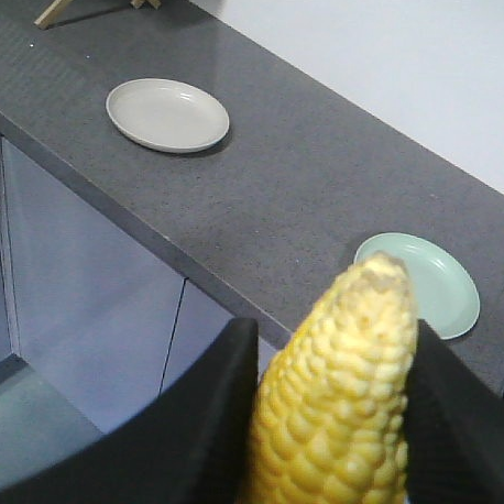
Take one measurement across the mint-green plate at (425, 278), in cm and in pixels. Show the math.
True size ≈ 19.8 cm
Edges: (376, 235), (476, 323)
Size in pixels = √((476 − 376)² + (323 − 235)²) = 133 px
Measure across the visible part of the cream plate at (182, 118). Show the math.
True size ≈ 19.7 cm
Edges: (106, 107), (229, 125)
Size in pixels = √((229 − 106)² + (125 − 107)²) = 124 px
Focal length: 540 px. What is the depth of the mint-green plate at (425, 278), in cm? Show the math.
Distance = focal length × true size / size in pixels = 540 × 19.8 / 133 = 80.4 cm
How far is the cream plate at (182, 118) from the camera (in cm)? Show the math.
Distance = focal length × true size / size in pixels = 540 × 19.7 / 124 = 85.8 cm
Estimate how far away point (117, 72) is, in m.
0.996
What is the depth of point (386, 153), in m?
1.089
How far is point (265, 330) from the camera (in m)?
0.726
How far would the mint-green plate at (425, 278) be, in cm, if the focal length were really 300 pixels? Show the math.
Distance = focal length × true size / size in pixels = 300 × 19.8 / 133 = 44.7 cm
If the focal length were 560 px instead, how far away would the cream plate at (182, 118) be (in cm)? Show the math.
Distance = focal length × true size / size in pixels = 560 × 19.7 / 124 = 89.0 cm
